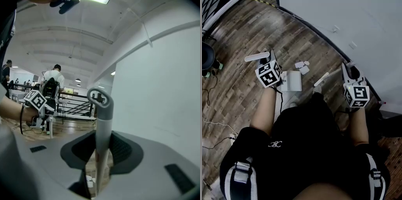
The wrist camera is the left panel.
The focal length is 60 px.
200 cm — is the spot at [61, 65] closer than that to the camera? Nope.
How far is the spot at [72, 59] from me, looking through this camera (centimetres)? 372.0
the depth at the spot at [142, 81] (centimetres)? 68.1
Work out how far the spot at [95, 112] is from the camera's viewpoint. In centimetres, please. 266.2
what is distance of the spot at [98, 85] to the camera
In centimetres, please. 505.6
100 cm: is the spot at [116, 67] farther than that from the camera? Yep.
